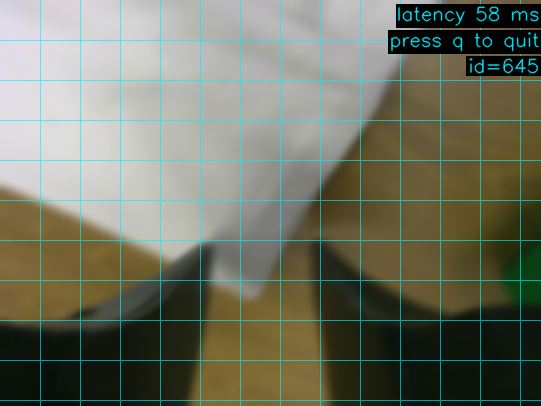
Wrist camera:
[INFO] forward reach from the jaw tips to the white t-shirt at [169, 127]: 4 cm
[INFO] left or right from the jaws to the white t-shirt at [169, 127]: left
